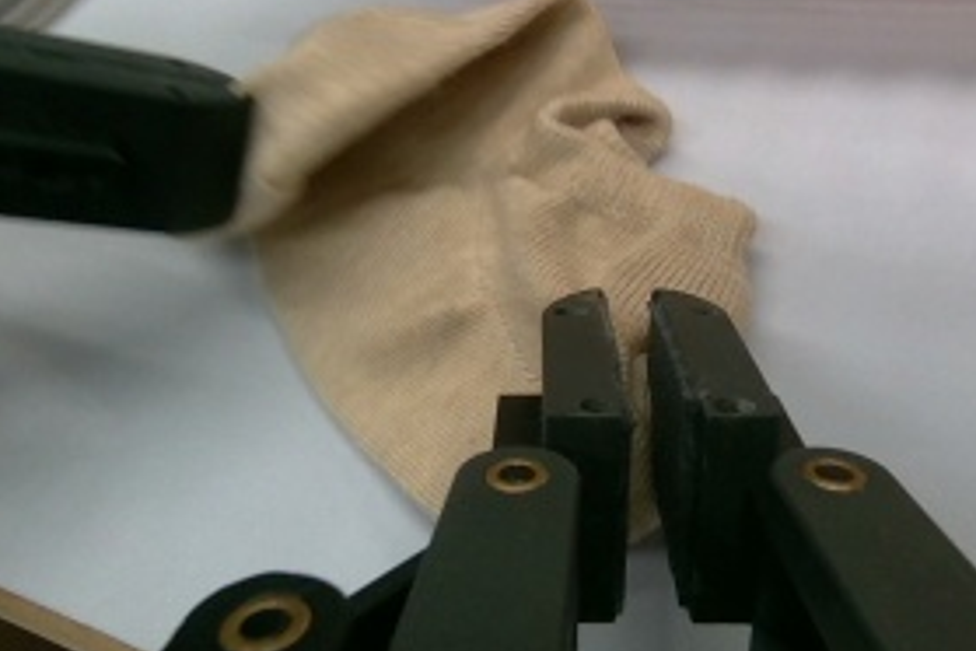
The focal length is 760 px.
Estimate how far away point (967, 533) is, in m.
0.098
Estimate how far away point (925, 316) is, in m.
0.116
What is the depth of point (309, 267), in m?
0.132
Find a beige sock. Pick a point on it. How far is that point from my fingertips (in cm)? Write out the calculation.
Where the fingertips would meet: at (628, 358), depth ≈ 11.2 cm
Beige sock: at (453, 201), depth ≈ 12.8 cm
Ahead = object depth − fingertip depth = 12.8 − 11.2 = 1.6 cm
Right of the fingertips ≈ -2.8 cm
Down from the fingertips ≈ -2.6 cm
Total distance = √(ahead² + right² + down²) = √(1.6² + (-2.8)² + (-2.6)²) = 4.1 cm
